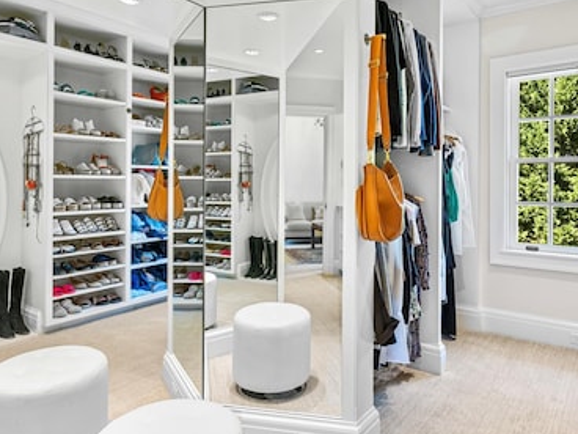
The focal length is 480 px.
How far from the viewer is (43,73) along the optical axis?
146 centimetres

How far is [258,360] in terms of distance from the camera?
2.19 metres

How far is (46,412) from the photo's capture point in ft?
4.92

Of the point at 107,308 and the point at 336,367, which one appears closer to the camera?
the point at 107,308

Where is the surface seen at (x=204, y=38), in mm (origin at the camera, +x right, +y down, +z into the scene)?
(-349, -747, 2007)

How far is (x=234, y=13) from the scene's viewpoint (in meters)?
2.03

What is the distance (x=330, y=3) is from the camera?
2.06 meters

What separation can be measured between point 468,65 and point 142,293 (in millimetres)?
3224

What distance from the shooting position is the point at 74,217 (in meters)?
1.58

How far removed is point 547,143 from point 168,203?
10.0ft

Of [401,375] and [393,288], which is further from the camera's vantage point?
[401,375]

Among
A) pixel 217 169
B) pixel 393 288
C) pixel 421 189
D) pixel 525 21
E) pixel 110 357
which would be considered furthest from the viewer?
pixel 525 21

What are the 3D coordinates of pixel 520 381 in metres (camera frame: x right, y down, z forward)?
(1.42, 1.00, 2.95)

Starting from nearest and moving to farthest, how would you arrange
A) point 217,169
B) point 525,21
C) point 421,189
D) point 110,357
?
point 110,357
point 217,169
point 421,189
point 525,21

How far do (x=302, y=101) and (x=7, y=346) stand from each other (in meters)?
1.40

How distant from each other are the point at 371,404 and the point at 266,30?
1.75 m

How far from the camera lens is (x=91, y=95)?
1.59 meters

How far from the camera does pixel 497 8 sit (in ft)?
12.1

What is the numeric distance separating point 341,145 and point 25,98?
3.97ft

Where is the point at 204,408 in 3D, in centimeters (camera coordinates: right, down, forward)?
(-27, 61, 157)

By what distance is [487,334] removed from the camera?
151 inches

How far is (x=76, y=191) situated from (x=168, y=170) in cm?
39
